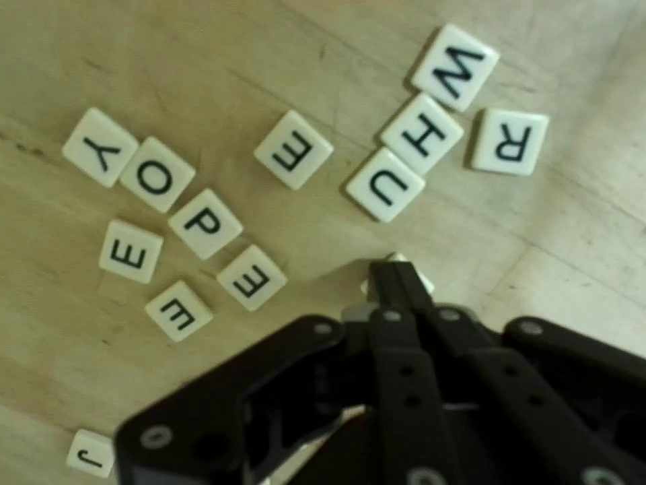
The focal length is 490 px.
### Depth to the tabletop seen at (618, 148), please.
15.9 cm.

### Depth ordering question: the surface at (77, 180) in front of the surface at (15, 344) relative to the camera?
Yep.

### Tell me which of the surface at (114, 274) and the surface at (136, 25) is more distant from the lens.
The surface at (114, 274).

